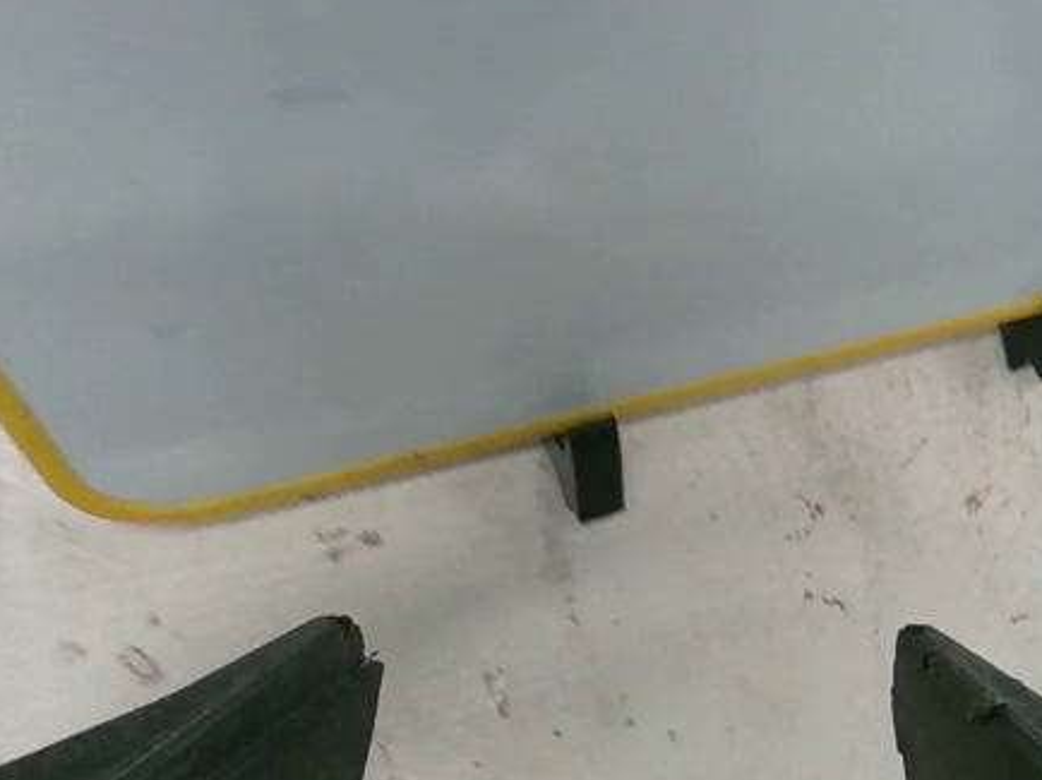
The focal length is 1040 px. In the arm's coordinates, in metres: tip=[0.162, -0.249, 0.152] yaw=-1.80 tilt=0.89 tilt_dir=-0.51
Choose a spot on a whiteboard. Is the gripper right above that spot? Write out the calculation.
Whiteboard: pixel (351, 200)
Spot straight below the gripper: (477, 563)
Error right in the image ≈ -0.036 m
Error up in the image ≈ 0.072 m
Image right, in the arm's axes = (cos(yaw), sin(yaw)) = (cos(-1.80), sin(-1.80)) = (-0.227, -0.974)
Image up, in the arm's axes = (-sin(yaw), cos(yaw)) = (0.974, -0.227)
Move = error right × image right + error up × image up = -0.036 × (-0.227, -0.974) + 0.072 × (0.974, -0.227) = (0.078, 0.019) m
Target = tip + move = (0.162, -0.249) + (0.078, 0.019) = (0.240, -0.230) m
Length of the move = √(0.078² + 0.019²) = 0.080 m
Lined up (within 0.02 m)? 0.080 ≥ 0.02, so no
